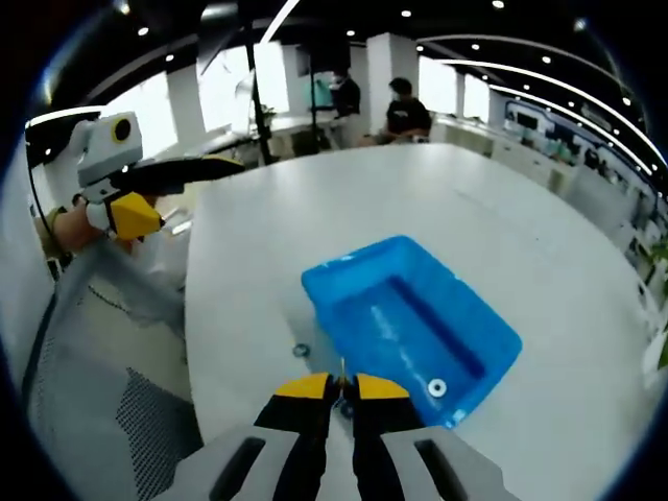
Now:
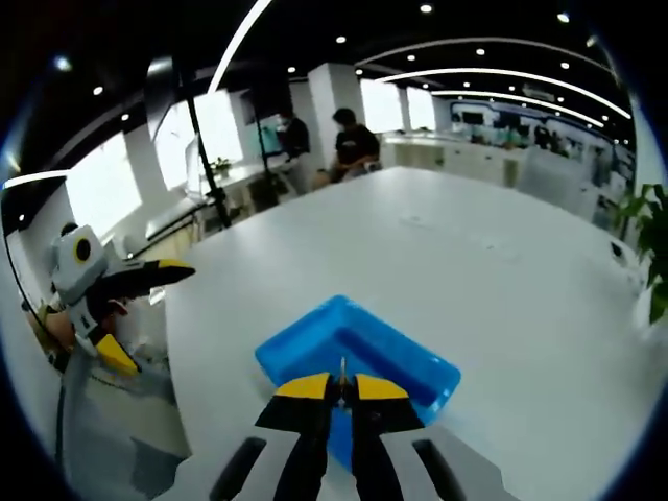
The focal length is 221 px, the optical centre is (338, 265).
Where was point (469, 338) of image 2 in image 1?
[515, 317]
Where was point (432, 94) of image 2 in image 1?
[490, 87]
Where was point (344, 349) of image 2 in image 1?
[397, 296]
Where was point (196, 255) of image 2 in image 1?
[234, 183]
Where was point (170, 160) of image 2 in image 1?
[213, 102]
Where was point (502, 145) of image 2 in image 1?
[551, 156]
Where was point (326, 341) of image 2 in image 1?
[378, 284]
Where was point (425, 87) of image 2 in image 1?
[484, 78]
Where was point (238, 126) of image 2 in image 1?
[288, 78]
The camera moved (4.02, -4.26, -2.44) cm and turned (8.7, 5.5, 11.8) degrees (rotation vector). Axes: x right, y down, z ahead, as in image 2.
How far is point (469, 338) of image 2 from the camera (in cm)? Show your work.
In image 1: (515, 317)
Lens distortion: too large to triangulate
Depth ≈ 23.5 cm
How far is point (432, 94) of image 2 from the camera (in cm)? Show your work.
In image 1: (490, 87)
Lens distortion: too large to triangulate
Depth ≈ 449.1 cm
